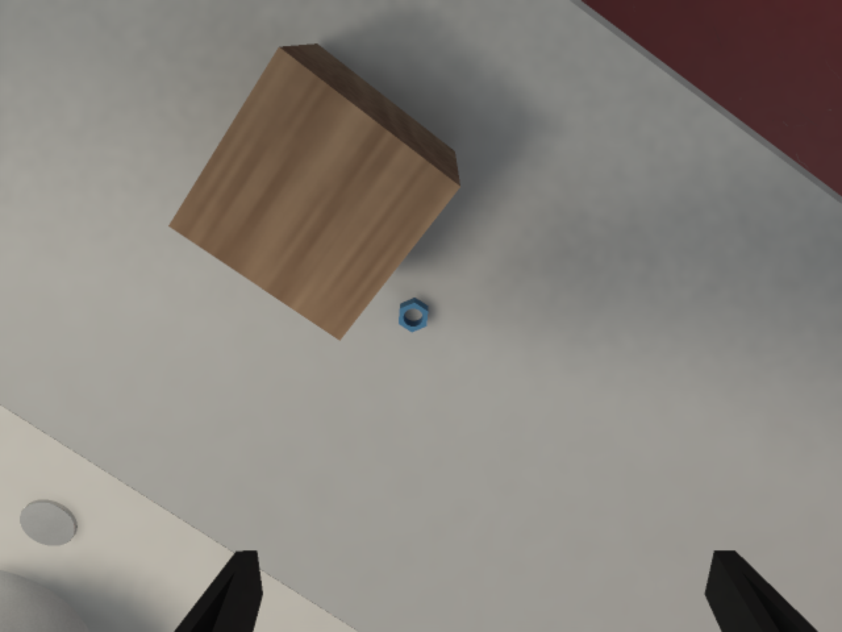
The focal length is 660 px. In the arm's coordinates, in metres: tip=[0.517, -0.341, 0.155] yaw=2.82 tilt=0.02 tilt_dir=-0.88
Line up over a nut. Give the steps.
Nut: pixel (411, 323)
Where the gripper would land: (461, 314)
Error right in the image ≈ -0.017 m
Error up in the image ≈ -0.003 m
Image right, in the arm's axes = (cos(yaw), sin(yaw)) = (cos(2.82), sin(2.82)) = (-0.949, 0.316)
Image up, in the arm's axes = (-sin(yaw), cos(yaw)) = (-0.316, -0.949)
Move = error right × image right + error up × image up = -0.017 × (-0.949, 0.316) + (-0.003) × (-0.316, -0.949) = (0.017, -0.003) m
New position = tip + move = (0.517, -0.341) + (0.017, -0.003) = (0.534, -0.344) m
Distance to move = √(0.017² + (-0.003)²) = 0.017 m
Lined up to begin with (within 0.02 m)? 0.017 < 0.02, so yes
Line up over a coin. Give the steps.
Coin: pixel (48, 523)
Where the gripper would land: (461, 314)
Error right in the image ≈ -0.163 m
Error up in the image ≈ -0.090 m
Image right, in the arm's axes = (cos(yaw), sin(yaw)) = (cos(2.82), sin(2.82)) = (-0.949, 0.316)
Image up, in the arm's axes = (-sin(yaw), cos(yaw)) = (-0.316, -0.949)
Move = error right × image right + error up × image up = -0.163 × (-0.949, 0.316) + (-0.090) × (-0.316, -0.949) = (0.183, 0.034) m
New position = tip + move = (0.517, -0.341) + (0.183, 0.034) = (0.700, -0.307) m
Distance to move = √(0.183² + 0.034²) = 0.186 m
Lined up to begin with (within 0.02 m)? 0.186 ≥ 0.02, so no
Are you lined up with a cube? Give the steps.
Cube: pixel (319, 188)
Where the gripper would land: (461, 314)
Error right in the image ≈ -0.037 m
Error up in the image ≈ 0.054 m
Image right, in the arm's axes = (cos(yaw), sin(yaw)) = (cos(2.82), sin(2.82)) = (-0.949, 0.316)
Image up, in the arm's axes = (-sin(yaw), cos(yaw)) = (-0.316, -0.949)
Move = error right × image right + error up × image up = -0.037 × (-0.949, 0.316) + 0.054 × (-0.316, -0.949) = (0.018, -0.063) m
New position = tip + move = (0.517, -0.341) + (0.018, -0.063) = (0.535, -0.404) m
Distance to move = √(0.018² + (-0.063)²) = 0.066 m
Lined up (within 0.02 m)? 0.066 ≥ 0.02, so no
